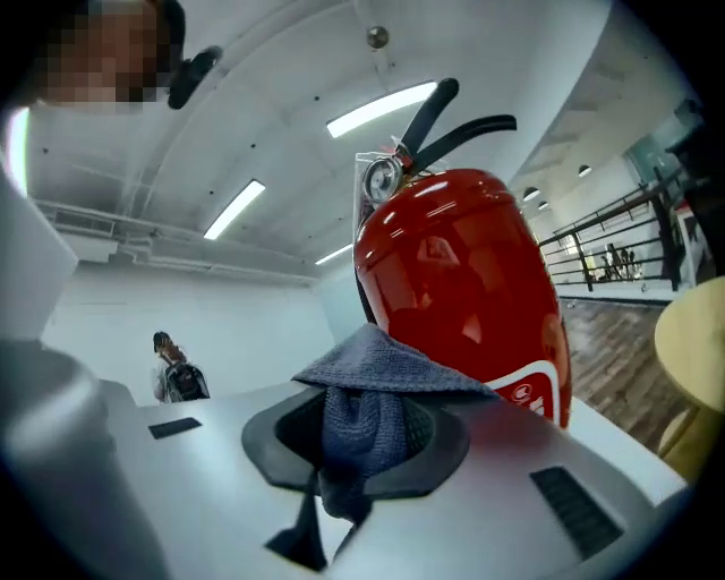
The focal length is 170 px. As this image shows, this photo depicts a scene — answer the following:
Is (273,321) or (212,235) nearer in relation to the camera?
(212,235)

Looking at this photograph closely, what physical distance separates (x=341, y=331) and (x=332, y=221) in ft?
11.374

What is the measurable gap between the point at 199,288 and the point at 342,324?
4096mm

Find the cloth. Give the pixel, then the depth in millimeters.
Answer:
(380, 367), 88 millimeters

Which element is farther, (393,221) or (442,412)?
(393,221)

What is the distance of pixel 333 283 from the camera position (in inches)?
231.51

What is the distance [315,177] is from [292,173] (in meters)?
0.471

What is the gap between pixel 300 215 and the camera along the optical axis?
12.777 ft

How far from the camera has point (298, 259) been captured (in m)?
5.139

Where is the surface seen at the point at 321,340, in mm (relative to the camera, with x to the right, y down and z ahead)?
(-1220, 1666, 5275)

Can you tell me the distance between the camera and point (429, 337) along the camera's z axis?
100 millimetres

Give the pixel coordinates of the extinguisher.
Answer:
[465, 284]

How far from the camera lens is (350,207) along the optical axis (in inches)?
171.64

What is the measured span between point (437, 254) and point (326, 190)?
4.047 meters

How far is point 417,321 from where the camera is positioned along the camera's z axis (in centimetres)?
10.1

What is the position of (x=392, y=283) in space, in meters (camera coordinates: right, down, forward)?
(0.021, -0.003, 0.105)

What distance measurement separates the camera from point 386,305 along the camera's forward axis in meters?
0.110

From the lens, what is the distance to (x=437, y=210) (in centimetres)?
7.6

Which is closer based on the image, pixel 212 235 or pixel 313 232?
pixel 212 235
